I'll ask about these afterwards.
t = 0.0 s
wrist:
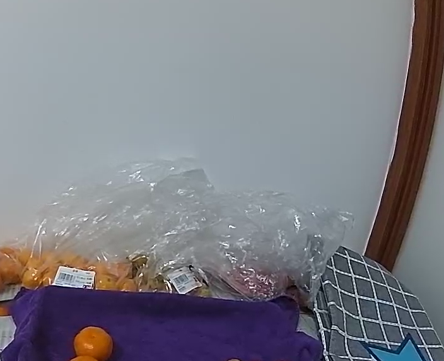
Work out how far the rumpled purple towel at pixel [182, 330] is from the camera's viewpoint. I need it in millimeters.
The camera is 474 millimetres from the rumpled purple towel at pixel [182, 330].
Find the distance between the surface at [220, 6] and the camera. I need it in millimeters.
Looks like 604 millimetres.
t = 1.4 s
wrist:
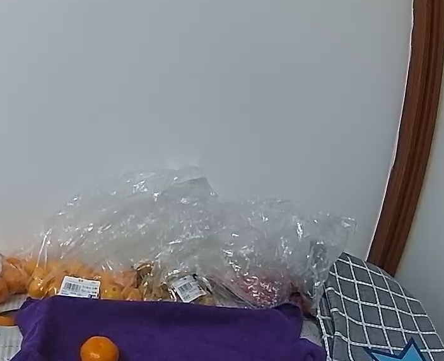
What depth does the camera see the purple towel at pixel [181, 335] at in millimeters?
Roughly 478 millimetres from the viewpoint.
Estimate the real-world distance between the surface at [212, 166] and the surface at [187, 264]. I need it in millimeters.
Somewhere around 181 millimetres.
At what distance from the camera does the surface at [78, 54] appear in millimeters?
About 545 millimetres from the camera.
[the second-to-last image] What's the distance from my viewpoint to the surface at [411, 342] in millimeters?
Approximately 529 millimetres.
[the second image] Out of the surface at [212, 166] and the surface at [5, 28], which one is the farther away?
The surface at [212, 166] is the more distant one.
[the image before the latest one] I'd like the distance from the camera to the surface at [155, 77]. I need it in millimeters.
It's about 595 millimetres away.
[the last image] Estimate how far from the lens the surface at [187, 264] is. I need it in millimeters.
The camera is 572 millimetres from the surface at [187, 264].
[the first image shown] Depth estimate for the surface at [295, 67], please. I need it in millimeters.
680 millimetres, roughly.
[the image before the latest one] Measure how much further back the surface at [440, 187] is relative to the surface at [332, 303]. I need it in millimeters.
About 186 millimetres.
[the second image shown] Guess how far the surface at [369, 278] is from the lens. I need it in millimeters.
Roughly 648 millimetres from the viewpoint.
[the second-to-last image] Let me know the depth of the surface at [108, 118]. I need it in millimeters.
Looks like 582 millimetres.
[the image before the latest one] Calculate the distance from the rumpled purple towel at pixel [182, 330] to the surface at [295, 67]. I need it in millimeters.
Somewhere around 488 millimetres.
